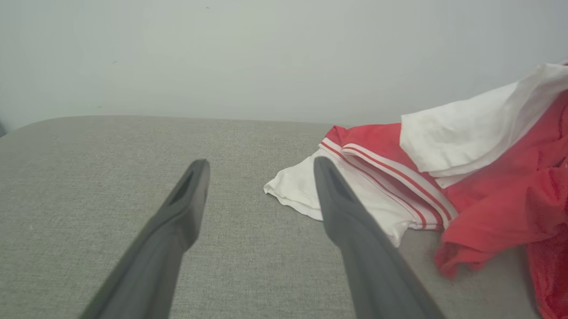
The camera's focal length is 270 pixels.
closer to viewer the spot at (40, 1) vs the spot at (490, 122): spot at (490, 122)
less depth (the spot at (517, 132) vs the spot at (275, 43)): spot at (517, 132)
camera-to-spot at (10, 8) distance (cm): 46.9
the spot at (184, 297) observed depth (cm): 19.0
